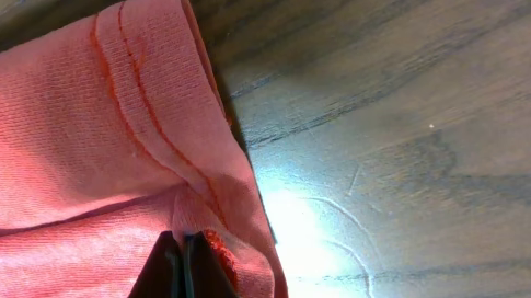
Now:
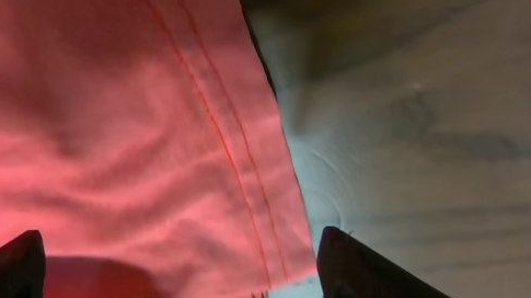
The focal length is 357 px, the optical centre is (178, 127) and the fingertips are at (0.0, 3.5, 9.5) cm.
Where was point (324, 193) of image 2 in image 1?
[344, 245]
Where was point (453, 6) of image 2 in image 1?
[455, 42]
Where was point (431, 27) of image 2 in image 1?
[436, 64]
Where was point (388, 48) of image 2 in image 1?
[393, 87]
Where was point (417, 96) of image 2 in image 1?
[434, 135]
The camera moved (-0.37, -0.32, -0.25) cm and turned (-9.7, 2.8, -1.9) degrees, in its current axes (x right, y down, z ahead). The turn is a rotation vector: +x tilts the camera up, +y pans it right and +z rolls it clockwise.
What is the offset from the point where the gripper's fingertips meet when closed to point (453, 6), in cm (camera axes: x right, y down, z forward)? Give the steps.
Match in image 1: (455, 42)
Lens distortion: small
With the camera's turn undone = (455, 42) rotated by (9.7, -2.8, 1.9) degrees = (445, -11)
Shift in y = -11 − 6 = -17 px
Pixels from centre = -11 − 127 = -138 px
Depth = (focal length × move down − pixels from centre × move ahead) / shift = (357 × (-0.32) − (-138) × (-0.25)) / (-17) = (-114.24 − 34.5) / (-17) = -148.74 / (-17) = 8.7 cm
Right of the camera = (x − centre x) × depth / focal length = (453 − 178) × 8.7 / 357 = 6.7 cm
Down from the camera = (y − centre y) × depth / focal length = (6 − 127) × 8.7 / 357 = -2.9 cm
From the fingertips = (right, down, depth) − fingertips = (6.7, -2.9, 8.7) − (0.0, 3.5, 9.5) = (6.7, -6.4, -0.8) cm
Is that point where the fingertips would close? no
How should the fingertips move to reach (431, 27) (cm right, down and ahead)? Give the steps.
Match in image 1: (436, 64)
Lens distortion: small
With the camera's turn undone = (436, 64) rotated by (9.7, -2.8, 1.9) degrees = (423, 11)
Shift in y = 11 − 27 = -16 px
Pixels from centre = 11 − 127 = -116 px
Depth = (focal length × move down − pixels from centre × move ahead) / shift = (357 × (-0.32) − (-116) × (-0.25)) / (-16) = (-114.24 − 29) / (-16) = -143.24 / (-16) = 9.0 cm
Right of the camera = (x − centre x) × depth / focal length = (431 − 178) × 9.0 / 357 = 6.4 cm
Down from the camera = (y − centre y) × depth / focal length = (27 − 127) × 9.0 / 357 = -2.5 cm
From the fingertips = (right, down, depth) − fingertips = (6.4, -2.5, 9.0) − (0.0, 3.5, 9.5) = (6.4, -6.0, -0.5) cm
Is that point where the fingertips would close? no
